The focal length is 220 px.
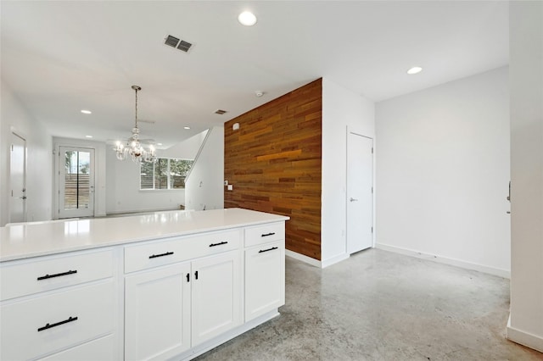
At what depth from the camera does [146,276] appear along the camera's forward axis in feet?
4.46

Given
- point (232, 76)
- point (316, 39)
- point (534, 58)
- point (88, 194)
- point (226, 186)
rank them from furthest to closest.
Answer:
point (88, 194) → point (226, 186) → point (232, 76) → point (316, 39) → point (534, 58)

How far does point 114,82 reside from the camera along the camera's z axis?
332 centimetres

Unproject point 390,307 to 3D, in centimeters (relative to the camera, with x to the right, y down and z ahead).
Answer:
(119, 127, 223)

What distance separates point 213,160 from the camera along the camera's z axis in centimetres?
642

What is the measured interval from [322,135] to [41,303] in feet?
10.2

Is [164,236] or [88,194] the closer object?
[164,236]

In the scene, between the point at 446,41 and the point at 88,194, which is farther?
the point at 88,194

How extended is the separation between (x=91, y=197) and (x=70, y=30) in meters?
7.57

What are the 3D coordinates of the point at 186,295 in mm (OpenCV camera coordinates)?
(-574, 774, 1503)

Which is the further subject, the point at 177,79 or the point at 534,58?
the point at 177,79

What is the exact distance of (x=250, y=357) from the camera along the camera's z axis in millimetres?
1580

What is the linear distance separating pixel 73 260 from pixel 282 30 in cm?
244

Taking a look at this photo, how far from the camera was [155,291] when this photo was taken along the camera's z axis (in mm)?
1396

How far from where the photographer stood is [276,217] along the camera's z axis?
2.05 metres

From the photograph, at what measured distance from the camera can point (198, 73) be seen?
121 inches

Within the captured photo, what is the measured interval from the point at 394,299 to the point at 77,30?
13.8 feet

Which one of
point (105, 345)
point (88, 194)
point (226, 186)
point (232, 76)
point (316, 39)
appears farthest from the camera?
point (88, 194)

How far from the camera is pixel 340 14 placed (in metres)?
1.99

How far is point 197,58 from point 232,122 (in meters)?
2.80

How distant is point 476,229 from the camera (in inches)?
123

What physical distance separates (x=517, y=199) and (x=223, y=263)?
7.71 feet

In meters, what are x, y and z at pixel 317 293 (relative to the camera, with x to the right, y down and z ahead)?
(0.52, 1.28, 2.52)
